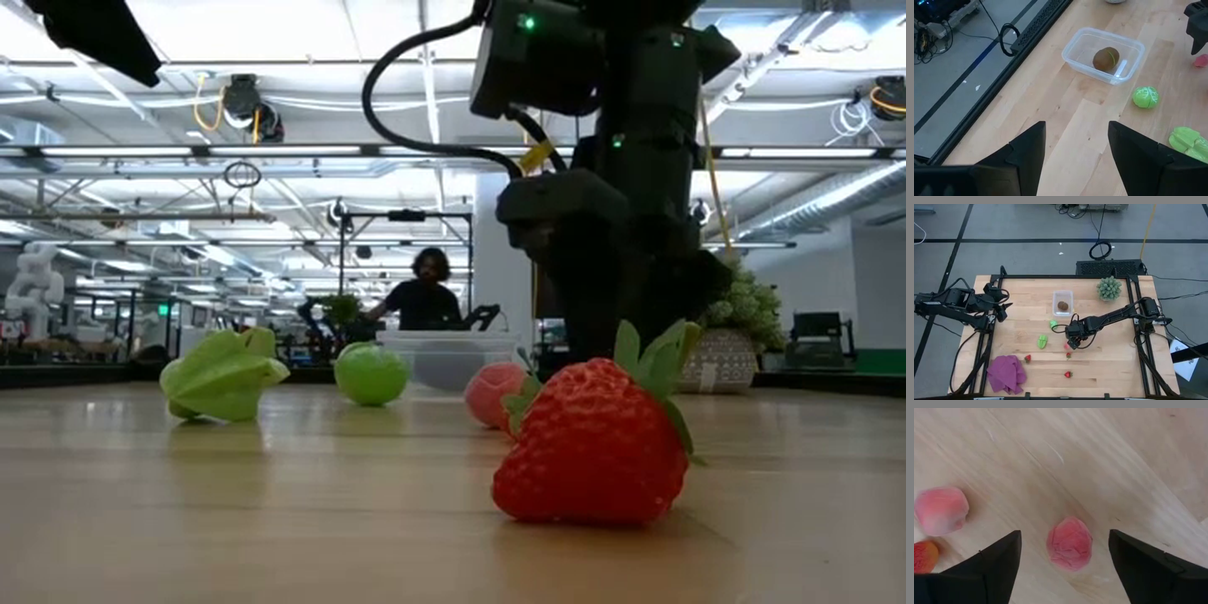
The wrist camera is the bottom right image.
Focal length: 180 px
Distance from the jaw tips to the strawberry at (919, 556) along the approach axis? 0.8 centimeters
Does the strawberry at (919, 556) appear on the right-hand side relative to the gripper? No
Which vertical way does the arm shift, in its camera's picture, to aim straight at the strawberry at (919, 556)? Down
